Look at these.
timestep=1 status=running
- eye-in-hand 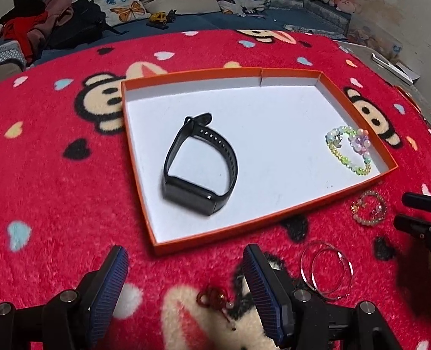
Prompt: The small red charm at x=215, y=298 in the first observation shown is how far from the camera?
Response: About 16.1 cm

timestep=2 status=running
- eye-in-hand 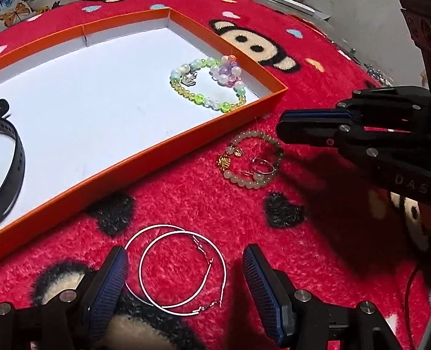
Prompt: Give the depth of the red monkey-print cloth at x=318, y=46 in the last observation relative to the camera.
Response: About 35.3 cm

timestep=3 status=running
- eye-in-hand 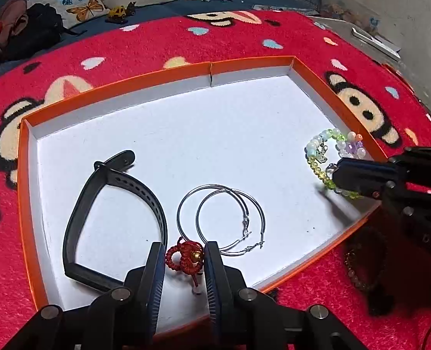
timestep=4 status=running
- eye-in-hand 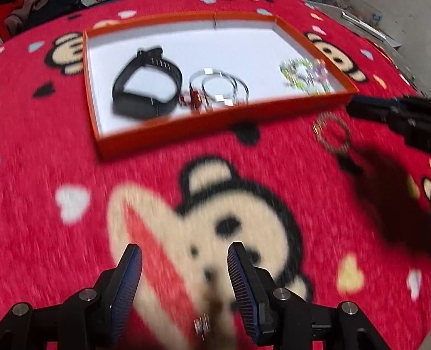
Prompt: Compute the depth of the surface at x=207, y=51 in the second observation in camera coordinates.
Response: About 24.8 cm

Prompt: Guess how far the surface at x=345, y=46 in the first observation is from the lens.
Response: About 55.6 cm

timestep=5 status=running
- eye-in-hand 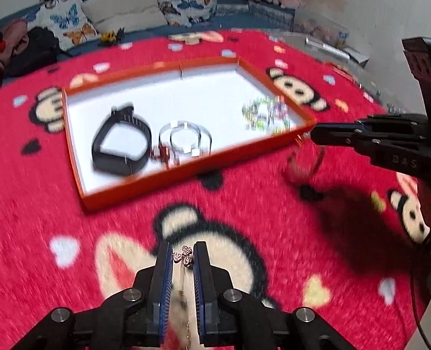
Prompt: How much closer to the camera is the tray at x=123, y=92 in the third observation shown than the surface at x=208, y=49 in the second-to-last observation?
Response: 8.3 cm

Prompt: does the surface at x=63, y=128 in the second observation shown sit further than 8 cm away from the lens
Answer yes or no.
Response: Yes

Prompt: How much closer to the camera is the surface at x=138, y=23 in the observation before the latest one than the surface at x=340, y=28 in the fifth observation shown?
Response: 125.0 cm

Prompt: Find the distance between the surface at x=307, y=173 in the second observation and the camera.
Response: About 19.0 cm

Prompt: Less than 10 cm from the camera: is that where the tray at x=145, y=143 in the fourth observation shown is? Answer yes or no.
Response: No

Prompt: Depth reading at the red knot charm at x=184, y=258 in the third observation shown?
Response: About 12.7 cm

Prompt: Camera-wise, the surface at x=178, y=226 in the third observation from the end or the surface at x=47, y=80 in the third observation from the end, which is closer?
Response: The surface at x=178, y=226 in the third observation from the end

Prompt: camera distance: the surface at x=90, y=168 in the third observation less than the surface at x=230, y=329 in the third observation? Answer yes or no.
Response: No

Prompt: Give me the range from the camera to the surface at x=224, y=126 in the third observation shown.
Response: About 21.2 cm

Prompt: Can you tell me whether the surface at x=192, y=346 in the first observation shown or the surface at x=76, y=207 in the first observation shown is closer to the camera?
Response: The surface at x=192, y=346 in the first observation shown

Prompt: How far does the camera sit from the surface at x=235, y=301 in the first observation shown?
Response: About 16.2 cm

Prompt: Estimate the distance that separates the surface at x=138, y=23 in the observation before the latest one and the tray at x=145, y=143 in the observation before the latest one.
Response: About 19.6 cm

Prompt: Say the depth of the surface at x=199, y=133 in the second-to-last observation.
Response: About 20.2 cm

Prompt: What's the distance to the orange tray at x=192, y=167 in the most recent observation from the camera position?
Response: About 22.8 cm

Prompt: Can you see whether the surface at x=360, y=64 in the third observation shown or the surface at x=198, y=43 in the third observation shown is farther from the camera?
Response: The surface at x=360, y=64 in the third observation shown

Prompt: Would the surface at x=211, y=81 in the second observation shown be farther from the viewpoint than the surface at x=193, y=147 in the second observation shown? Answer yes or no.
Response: Yes

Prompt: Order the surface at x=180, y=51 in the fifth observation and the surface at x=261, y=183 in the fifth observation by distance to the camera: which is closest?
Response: The surface at x=261, y=183 in the fifth observation

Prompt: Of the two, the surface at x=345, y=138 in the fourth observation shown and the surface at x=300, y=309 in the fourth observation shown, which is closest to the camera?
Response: The surface at x=300, y=309 in the fourth observation shown

